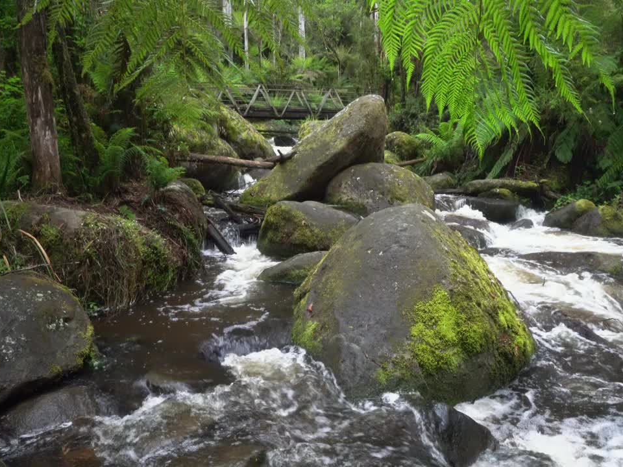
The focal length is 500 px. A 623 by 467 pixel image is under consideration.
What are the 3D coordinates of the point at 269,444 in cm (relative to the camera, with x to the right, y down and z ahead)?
(-25, 125, 296)

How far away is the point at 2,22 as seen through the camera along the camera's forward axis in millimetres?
6409

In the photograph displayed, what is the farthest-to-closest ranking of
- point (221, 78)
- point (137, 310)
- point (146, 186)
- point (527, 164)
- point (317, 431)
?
1. point (527, 164)
2. point (146, 186)
3. point (137, 310)
4. point (317, 431)
5. point (221, 78)

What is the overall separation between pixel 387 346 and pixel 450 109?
8.38 feet

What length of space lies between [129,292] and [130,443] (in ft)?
7.86

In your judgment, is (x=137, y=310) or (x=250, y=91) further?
(x=250, y=91)

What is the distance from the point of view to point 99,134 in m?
6.38

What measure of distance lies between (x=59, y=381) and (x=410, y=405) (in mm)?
2434

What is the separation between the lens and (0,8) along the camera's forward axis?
680 cm

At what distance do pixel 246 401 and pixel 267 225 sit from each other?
13.4ft

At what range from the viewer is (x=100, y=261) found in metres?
4.93

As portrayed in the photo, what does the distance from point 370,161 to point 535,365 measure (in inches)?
241

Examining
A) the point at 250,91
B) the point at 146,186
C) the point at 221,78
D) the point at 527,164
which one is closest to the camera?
the point at 221,78

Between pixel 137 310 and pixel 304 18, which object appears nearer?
pixel 304 18

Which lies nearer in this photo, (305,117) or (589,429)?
(589,429)

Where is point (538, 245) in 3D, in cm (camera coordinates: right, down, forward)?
(381, 20, 815)

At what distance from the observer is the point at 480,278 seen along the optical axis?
3862mm

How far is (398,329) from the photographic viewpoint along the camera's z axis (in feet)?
11.1

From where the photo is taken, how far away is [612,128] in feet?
32.3

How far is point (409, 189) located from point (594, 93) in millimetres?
4520

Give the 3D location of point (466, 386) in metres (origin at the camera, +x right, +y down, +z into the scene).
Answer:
(1.05, 1.03, 3.30)

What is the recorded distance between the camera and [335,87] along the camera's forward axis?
23.5 meters

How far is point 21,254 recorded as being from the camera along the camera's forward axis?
14.9 ft
